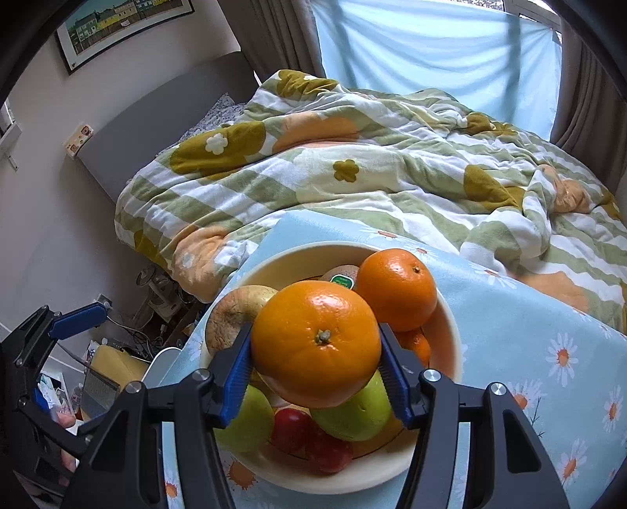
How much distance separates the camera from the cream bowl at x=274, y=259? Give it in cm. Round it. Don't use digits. twenty-one centimetres
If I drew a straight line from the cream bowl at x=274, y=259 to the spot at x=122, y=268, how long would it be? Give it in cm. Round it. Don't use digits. one hundred fourteen centimetres
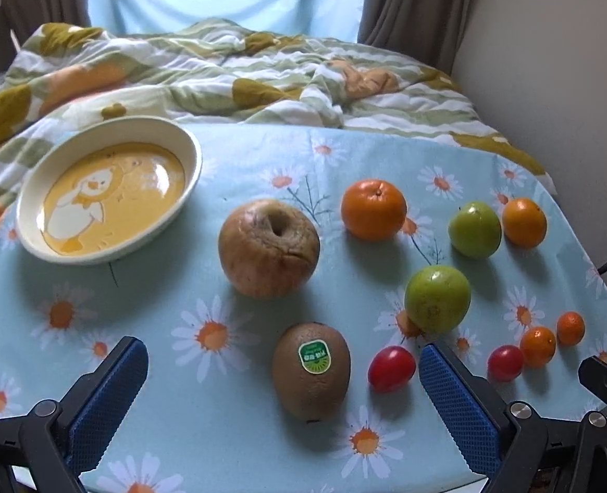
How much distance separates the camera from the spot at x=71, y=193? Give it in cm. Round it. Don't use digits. twenty-seven centimetres
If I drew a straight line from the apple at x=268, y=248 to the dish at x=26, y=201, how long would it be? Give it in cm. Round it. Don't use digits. twenty-six centimetres
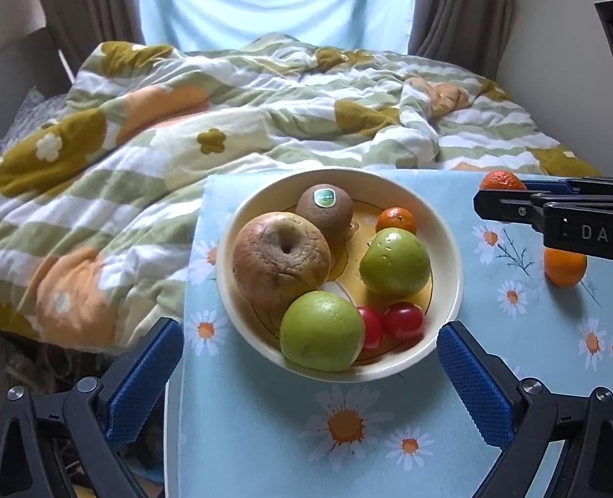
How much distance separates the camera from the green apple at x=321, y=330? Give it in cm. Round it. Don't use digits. seventeen centimetres
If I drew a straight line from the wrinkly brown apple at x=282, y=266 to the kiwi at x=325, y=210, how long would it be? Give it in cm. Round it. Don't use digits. eight centimetres
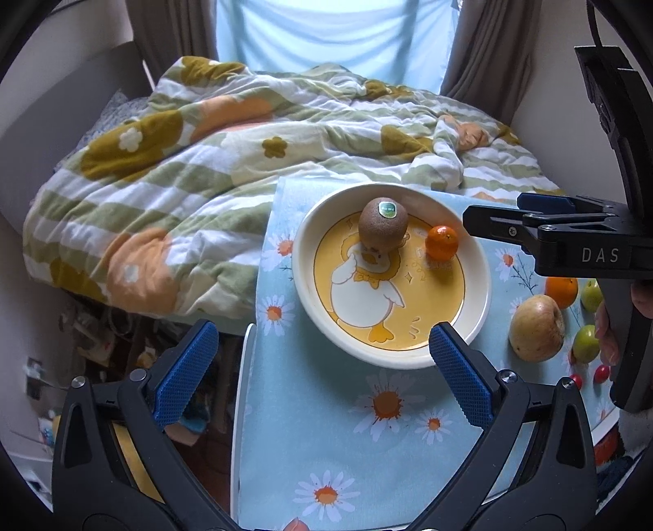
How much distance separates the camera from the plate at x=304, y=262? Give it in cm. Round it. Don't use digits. twenty-three centimetres
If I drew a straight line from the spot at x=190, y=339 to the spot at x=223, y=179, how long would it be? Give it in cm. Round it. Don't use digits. fifty-five centimetres
